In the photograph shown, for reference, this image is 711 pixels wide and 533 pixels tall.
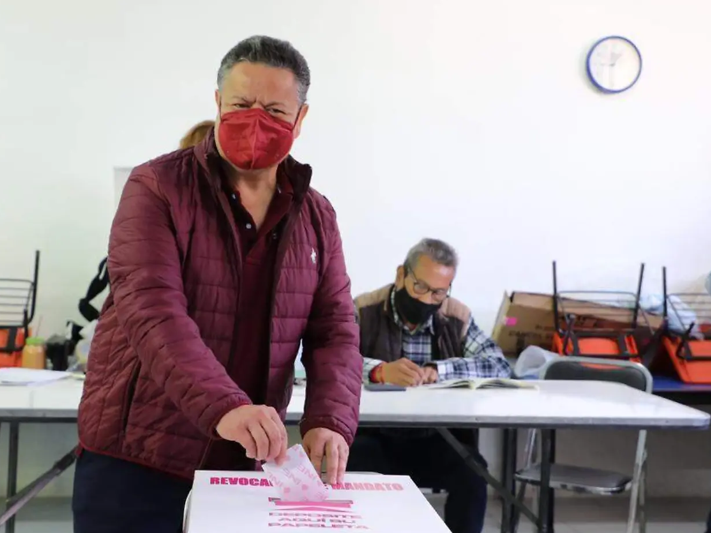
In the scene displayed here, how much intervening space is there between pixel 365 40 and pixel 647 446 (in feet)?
8.30

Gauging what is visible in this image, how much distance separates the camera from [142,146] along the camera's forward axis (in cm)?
439

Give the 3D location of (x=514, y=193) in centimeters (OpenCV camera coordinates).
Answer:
(82, -38, 470)

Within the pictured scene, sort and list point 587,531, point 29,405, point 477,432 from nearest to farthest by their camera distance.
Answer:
point 29,405
point 477,432
point 587,531

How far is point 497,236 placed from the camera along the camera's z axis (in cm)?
468

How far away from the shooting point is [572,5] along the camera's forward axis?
15.5 feet

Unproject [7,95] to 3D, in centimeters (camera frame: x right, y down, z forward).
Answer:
(-164, -80, 426)

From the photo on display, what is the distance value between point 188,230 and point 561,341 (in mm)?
3150

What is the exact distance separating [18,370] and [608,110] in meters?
3.24

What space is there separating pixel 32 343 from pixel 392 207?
1828 mm

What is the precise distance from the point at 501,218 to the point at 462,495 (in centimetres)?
202

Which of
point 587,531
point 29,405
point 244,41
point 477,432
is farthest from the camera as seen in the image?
point 587,531

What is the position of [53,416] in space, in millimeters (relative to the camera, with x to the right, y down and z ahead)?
(-814, 404, 2448)

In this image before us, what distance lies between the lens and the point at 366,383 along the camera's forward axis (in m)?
3.04

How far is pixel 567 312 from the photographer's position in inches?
173

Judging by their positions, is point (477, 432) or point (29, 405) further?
point (477, 432)

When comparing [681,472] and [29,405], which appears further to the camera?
[681,472]

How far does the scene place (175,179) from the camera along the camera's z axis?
1462mm

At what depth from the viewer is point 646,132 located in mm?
4831

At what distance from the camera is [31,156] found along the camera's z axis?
14.1 feet

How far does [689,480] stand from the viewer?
480 centimetres

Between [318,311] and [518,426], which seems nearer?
[318,311]

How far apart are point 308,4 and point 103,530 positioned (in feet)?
11.4
